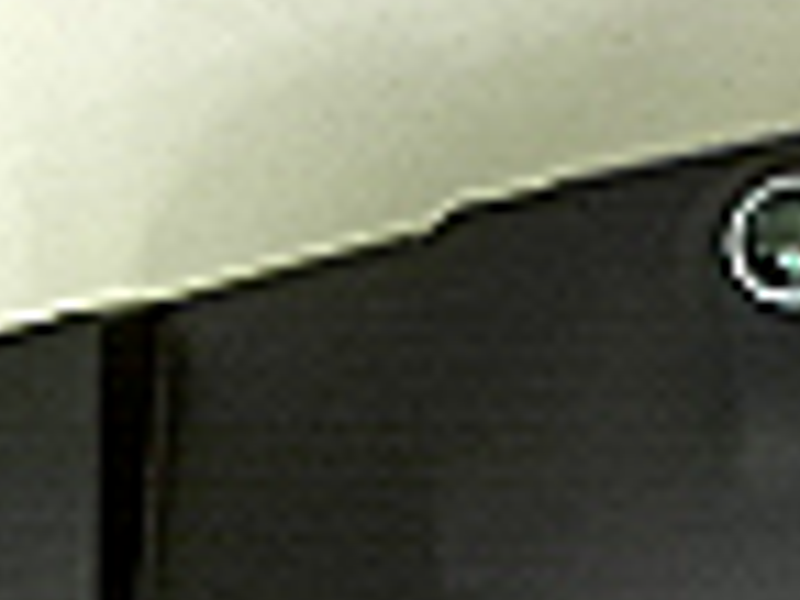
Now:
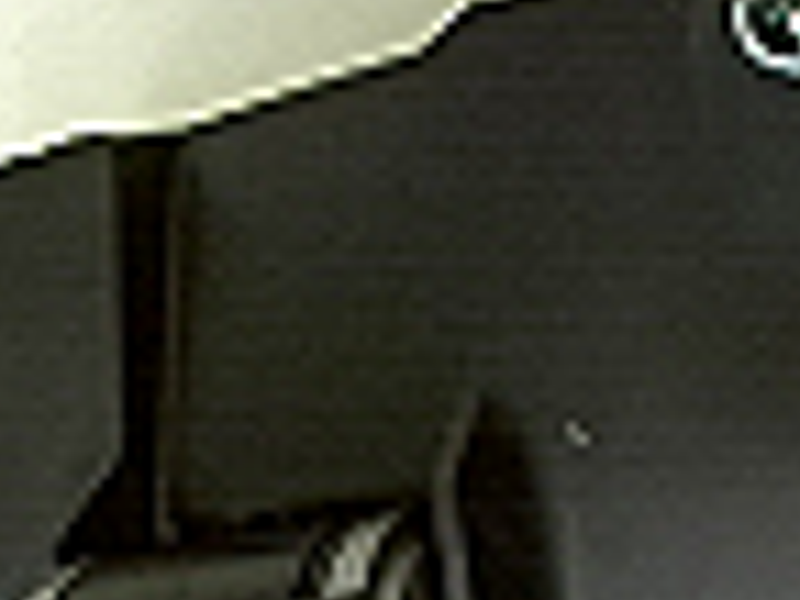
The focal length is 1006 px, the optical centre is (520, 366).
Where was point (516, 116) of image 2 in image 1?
[503, 332]
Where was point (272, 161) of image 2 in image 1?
[259, 342]
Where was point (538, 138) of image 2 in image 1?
[526, 357]
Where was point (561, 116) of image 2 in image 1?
[549, 335]
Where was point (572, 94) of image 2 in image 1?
[560, 313]
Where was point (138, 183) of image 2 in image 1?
[127, 354]
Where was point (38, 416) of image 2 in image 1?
out of view
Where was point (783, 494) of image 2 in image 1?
out of view
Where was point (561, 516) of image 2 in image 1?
out of view
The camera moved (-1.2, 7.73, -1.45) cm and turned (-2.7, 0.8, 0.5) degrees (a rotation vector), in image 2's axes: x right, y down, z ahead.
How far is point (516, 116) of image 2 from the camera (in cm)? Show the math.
Match in image 1: (503, 332)
Lens distortion: small
Without the rotation = (503, 332) rotated by (2.7, -0.8, -0.5) degrees = (488, 285)
Parallax in y = 285 - 116 = 169 px
Pixels from centre = 285 - 366 = -81 px
Depth = (focal length · move down - pixels from centre · move ahead) / parallax = (1006 · 7.73 - (-81) · (-1.45)) / 169 = (7776.38 - 117.45) / 169 = 7658.93 / 169 = 45.3 cm
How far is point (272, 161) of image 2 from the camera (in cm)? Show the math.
Match in image 1: (259, 342)
Lens distortion: small
Without the rotation = (259, 342) rotated by (2.7, -0.8, -0.5) degrees = (243, 297)
Parallax in y = 297 - 161 = 136 px
Pixels from centre = 297 - 366 = -69 px
Depth = (focal length · move down - pixels from centre · move ahead) / parallax = (1006 · 7.73 - (-69) · (-1.45)) / 136 = (7776.38 - 100.05) / 136 = 7676.33 / 136 = 56.4 cm
